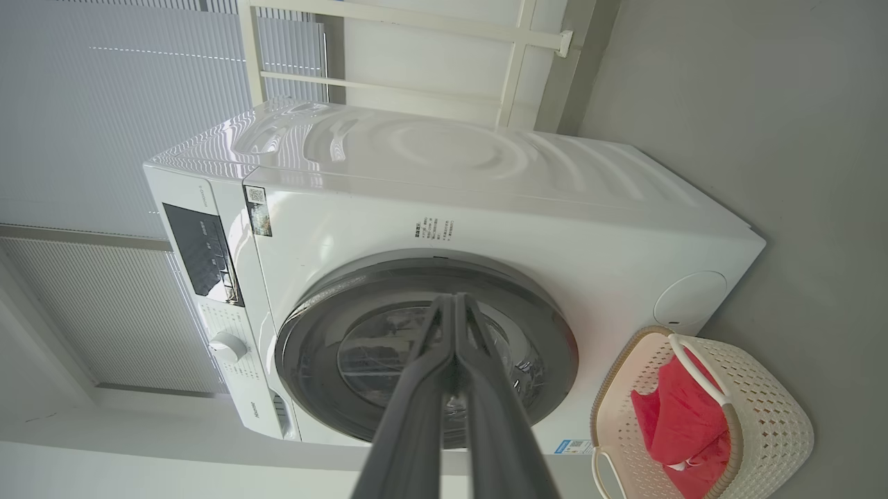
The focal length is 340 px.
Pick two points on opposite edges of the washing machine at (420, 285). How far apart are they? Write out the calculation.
Actual size ≈ 77.0 cm
Endpoints: (175, 255), (705, 321)
Size in the image = √((705 - 175)² + (321 - 255)²) = 534 px
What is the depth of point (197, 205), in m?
0.437
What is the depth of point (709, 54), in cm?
61.3
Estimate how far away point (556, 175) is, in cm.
53.9
